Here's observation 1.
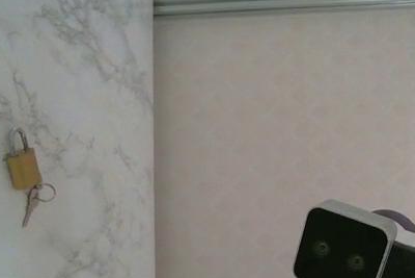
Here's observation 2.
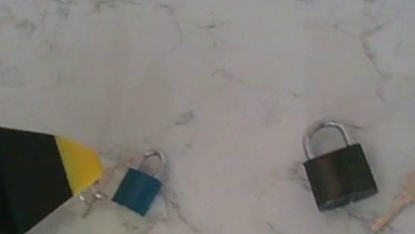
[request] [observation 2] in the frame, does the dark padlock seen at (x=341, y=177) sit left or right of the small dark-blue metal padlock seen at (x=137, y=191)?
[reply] right
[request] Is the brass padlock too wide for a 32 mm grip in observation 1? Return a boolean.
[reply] false
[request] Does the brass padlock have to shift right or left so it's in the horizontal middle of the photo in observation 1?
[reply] right
